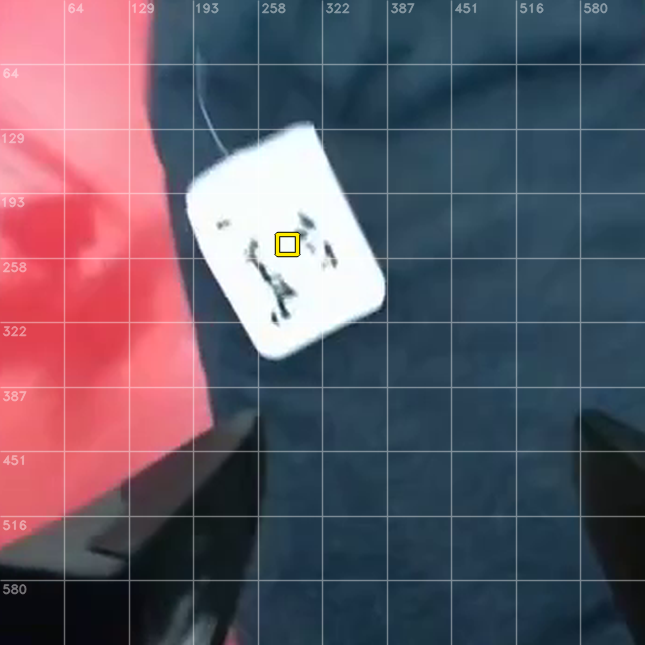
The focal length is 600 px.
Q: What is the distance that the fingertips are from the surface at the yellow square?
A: roughly 6.3 centimeters
